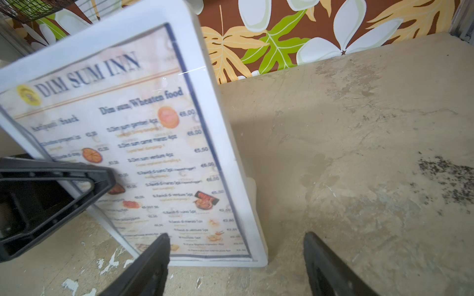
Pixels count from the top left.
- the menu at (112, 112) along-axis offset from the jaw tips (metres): 0.05
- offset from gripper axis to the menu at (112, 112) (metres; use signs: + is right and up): [-0.08, 0.06]
